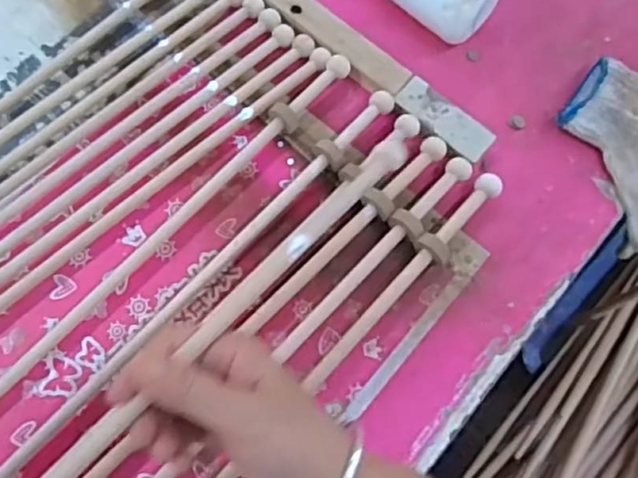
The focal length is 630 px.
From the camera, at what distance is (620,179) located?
516 millimetres

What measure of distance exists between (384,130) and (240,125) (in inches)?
4.51

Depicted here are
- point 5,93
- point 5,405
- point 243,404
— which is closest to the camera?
point 243,404

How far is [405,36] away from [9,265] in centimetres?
37.5

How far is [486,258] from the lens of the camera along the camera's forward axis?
0.490 meters

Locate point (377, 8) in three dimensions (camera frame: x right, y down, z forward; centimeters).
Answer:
(4.8, -20.4, 55.0)

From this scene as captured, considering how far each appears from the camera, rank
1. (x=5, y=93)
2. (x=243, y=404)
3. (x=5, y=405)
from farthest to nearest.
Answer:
1. (x=5, y=93)
2. (x=5, y=405)
3. (x=243, y=404)

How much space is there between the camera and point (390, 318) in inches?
18.45

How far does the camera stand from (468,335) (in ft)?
1.551

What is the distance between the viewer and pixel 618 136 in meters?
0.521

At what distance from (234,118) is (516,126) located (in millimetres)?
226

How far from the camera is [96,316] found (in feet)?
1.461

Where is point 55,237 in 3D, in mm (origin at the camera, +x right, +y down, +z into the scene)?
(-201, -1, 457)

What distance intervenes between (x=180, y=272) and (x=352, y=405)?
0.503ft

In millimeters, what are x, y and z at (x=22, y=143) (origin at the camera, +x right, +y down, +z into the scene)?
(-239, -76, 474)

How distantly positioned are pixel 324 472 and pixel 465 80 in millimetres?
351

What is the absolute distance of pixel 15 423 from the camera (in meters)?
0.417

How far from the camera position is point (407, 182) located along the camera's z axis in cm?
49.8

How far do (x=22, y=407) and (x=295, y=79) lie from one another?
32.2 cm

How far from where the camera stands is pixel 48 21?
1.677 feet

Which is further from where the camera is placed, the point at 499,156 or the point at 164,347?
the point at 499,156

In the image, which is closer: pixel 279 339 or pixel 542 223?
pixel 279 339

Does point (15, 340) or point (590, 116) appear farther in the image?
point (590, 116)
